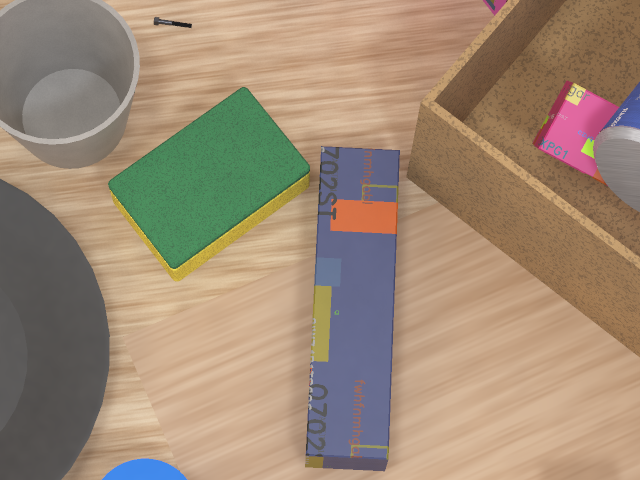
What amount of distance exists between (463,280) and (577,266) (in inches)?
3.28

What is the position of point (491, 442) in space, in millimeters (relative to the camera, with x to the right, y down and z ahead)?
(94, 112, 1007)

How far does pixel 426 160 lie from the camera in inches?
39.49

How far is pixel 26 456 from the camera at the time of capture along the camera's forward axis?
3.243 ft

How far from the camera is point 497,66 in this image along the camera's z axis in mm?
1032

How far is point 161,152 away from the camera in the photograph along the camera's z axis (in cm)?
101.9

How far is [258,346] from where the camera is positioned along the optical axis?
3.349 feet

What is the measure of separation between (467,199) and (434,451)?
14.0 centimetres

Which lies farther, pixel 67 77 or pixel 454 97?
pixel 67 77

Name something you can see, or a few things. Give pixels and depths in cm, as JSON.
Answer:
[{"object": "sponge", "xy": [210, 183], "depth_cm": 101.4}]

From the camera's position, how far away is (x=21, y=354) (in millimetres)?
1014

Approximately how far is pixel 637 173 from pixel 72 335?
1.047 feet

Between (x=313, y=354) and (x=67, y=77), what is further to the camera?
(x=67, y=77)

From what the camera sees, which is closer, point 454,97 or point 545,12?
point 454,97

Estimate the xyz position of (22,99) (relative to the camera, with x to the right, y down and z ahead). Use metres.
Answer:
(-0.171, -0.081, 1.053)

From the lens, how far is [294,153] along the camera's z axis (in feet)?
3.35

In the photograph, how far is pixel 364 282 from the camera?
0.99 m

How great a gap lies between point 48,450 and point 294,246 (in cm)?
18.0
